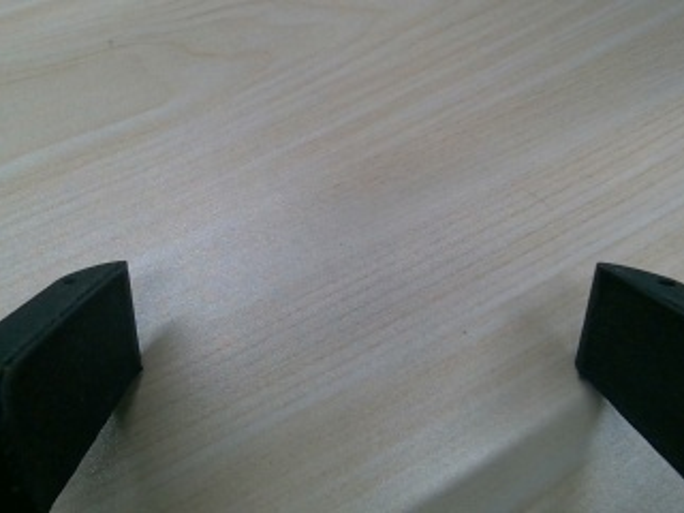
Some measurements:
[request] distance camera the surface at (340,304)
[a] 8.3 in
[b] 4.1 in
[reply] b
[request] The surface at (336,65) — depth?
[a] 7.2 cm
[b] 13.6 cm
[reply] b
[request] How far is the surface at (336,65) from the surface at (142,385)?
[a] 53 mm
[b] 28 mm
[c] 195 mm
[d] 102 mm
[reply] d
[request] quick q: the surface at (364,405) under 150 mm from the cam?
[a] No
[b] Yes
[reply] b
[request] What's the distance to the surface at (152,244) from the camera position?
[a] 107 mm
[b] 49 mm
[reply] a
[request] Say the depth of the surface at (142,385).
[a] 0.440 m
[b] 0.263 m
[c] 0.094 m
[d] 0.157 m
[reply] c
